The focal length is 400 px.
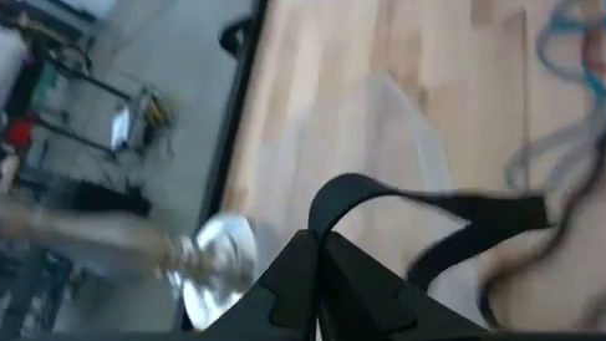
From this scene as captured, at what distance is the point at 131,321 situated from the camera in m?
2.310

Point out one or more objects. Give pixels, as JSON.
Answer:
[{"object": "black rubber band", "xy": [483, 229]}]

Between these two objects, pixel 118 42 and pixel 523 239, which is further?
pixel 118 42

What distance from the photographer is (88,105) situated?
4.243m

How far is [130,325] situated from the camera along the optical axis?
7.561ft

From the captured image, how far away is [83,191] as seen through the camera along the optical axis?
244.2cm

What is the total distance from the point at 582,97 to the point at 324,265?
25.7 centimetres

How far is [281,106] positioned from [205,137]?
6.664ft

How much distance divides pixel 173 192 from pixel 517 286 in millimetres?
2459

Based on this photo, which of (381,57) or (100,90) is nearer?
(381,57)

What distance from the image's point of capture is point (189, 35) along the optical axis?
3229mm

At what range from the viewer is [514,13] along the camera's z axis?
323 mm

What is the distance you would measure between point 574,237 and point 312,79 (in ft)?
1.035

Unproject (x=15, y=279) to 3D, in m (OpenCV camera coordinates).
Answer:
(-1.904, 0.721, 2.535)

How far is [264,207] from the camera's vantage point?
0.460m

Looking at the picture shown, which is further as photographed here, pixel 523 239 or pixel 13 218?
pixel 13 218

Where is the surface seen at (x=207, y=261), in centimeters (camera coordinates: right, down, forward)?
(-9.6, 9.1, 39.7)

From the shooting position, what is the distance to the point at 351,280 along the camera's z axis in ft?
0.250
